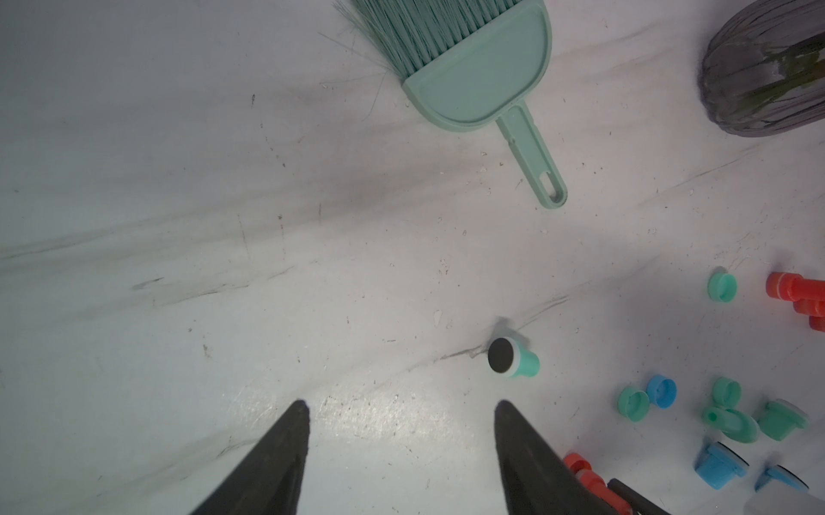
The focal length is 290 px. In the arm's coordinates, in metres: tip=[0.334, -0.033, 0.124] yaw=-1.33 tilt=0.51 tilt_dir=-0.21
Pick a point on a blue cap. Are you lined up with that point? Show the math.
Blue cap: at (663, 390)
Spot straight below the gripper: (369, 330)
Offset right in the image ≈ 0.270 m
Offset up in the image ≈ -0.073 m
Image right, in the arm's axes = (cos(yaw), sin(yaw)) = (cos(-1.33), sin(-1.33)) = (0.238, -0.971)
Image up, in the arm's axes = (-sin(yaw), cos(yaw)) = (0.971, 0.238)
Move = offset right × image right + offset up × image up = 0.270 × (0.238, -0.971) + (-0.073) × (0.971, 0.238) = (-0.007, -0.280) m
New position = tip + move = (0.334, -0.033) + (-0.007, -0.280) = (0.327, -0.313) m
Distance to move = √((-0.007)² + (-0.280)²) = 0.280 m
Lined up (within 0.02 m)? 0.280 ≥ 0.02, so no
